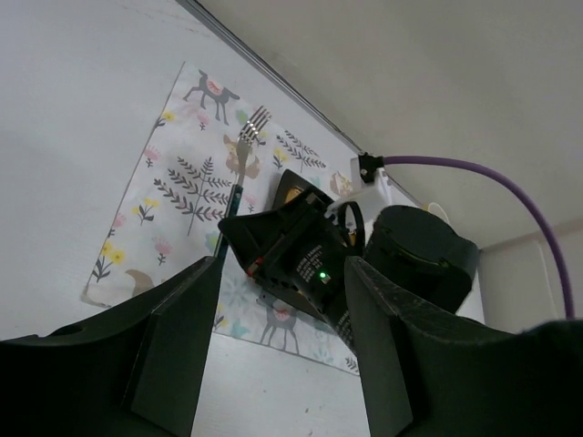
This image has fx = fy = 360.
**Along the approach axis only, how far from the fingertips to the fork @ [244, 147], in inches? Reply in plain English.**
It's 13.2 inches.

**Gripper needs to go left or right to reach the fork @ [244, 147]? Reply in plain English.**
Confirmed: left.

